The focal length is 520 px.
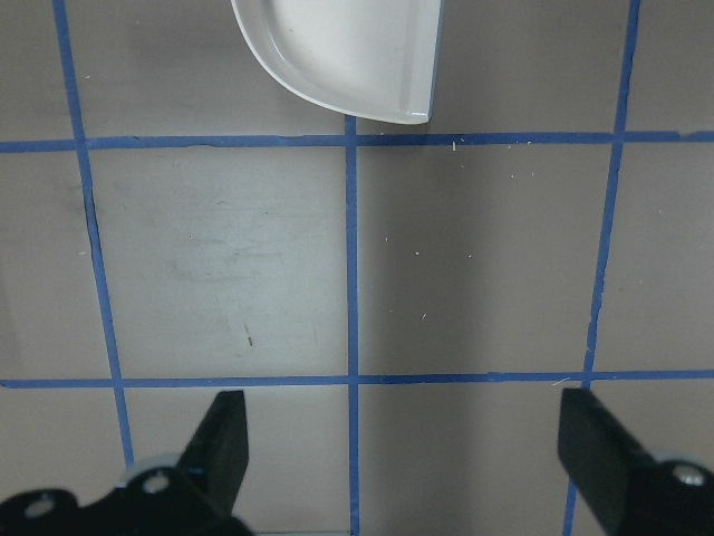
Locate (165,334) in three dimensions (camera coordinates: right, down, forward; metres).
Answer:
(-0.200, 0.068, 0.520)

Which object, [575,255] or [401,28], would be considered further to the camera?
[575,255]

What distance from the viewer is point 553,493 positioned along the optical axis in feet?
1.905

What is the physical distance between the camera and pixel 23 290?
506mm

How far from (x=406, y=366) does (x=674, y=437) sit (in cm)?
30.4

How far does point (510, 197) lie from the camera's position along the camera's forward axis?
483 mm

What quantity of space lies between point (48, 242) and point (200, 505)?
49.0 centimetres

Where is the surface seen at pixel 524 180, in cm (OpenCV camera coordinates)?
(14.6, -7.9, 47.8)

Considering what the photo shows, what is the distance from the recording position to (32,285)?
50.5cm

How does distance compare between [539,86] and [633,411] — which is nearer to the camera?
[539,86]

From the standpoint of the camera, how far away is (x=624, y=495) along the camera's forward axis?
0.103m

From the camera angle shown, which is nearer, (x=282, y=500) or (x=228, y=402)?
(x=228, y=402)

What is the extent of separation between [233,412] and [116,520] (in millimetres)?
41

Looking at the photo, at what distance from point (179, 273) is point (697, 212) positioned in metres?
0.496

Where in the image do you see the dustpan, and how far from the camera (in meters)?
(345, 55), 0.444 meters

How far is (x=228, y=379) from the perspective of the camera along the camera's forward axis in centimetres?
53.5

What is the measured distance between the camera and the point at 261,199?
0.482 metres

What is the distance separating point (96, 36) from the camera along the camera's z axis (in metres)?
0.441
